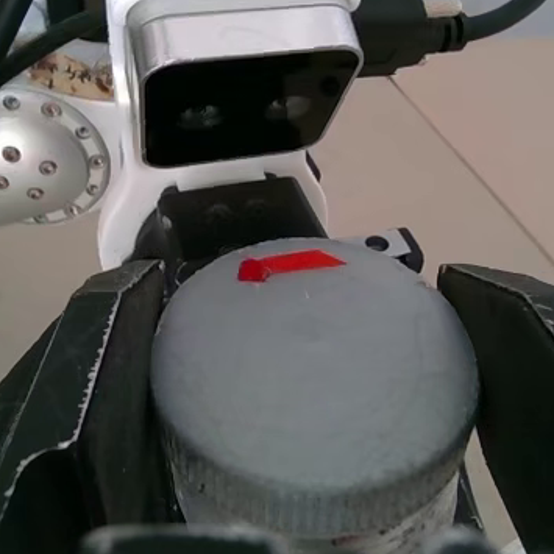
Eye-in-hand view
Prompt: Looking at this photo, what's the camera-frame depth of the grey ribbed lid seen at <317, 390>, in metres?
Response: 0.080 m

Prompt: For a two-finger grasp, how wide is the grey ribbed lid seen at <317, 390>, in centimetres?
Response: 4.2 cm

